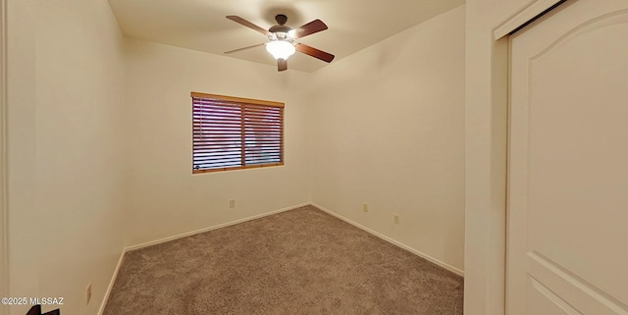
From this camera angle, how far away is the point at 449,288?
1.94 m

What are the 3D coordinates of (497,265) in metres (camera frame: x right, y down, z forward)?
(0.92, 0.54, 1.10)

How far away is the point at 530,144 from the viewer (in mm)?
933

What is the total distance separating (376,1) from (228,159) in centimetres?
276

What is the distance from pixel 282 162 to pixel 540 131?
3.38m

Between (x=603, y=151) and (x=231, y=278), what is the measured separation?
2.50m

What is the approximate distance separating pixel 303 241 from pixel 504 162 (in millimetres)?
2299

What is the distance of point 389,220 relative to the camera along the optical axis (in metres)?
2.82

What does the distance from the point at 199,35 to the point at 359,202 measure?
3007 mm

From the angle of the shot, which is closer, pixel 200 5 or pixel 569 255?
pixel 569 255

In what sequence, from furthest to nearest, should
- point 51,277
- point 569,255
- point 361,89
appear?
point 361,89, point 51,277, point 569,255

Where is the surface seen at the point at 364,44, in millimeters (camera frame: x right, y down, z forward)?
(671, -1499, 2896)

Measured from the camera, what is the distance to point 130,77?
8.51 feet

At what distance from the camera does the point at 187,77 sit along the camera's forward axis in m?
2.95

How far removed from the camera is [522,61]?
3.21 feet

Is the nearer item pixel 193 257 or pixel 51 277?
pixel 51 277

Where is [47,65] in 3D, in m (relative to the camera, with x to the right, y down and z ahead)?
(-1.29, -0.45, 1.05)

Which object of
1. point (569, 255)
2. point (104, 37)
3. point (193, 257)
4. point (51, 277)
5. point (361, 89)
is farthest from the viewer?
point (361, 89)

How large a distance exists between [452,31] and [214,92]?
2983mm

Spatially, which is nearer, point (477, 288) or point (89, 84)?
point (477, 288)

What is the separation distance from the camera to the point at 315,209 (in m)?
4.00

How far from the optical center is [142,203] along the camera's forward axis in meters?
2.70

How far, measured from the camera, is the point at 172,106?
9.40ft
